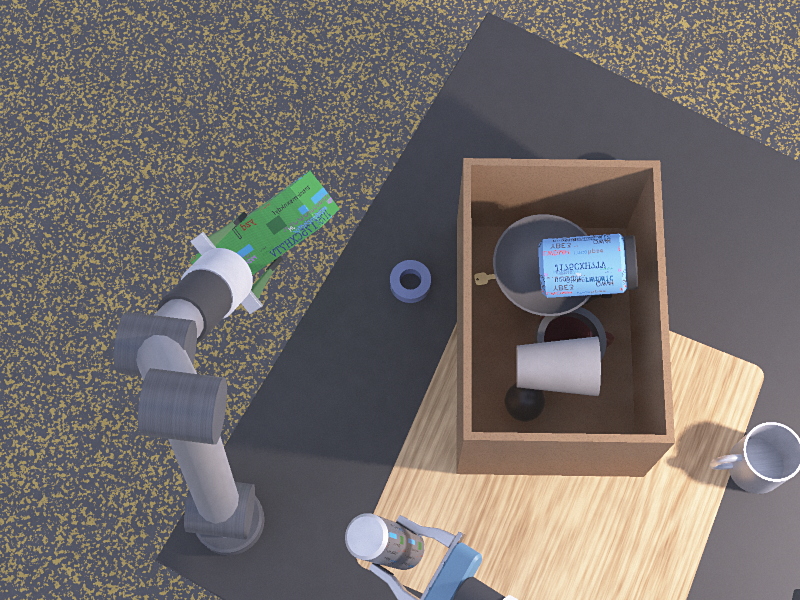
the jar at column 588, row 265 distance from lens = 5.5ft
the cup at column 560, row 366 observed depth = 5.5ft
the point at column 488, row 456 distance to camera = 5.6ft
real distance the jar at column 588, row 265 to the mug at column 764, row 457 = 1.3ft
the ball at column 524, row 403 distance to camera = 5.9ft
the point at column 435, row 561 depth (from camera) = 5.8ft
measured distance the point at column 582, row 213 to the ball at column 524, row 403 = 1.0ft
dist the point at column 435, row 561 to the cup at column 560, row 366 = 1.1ft
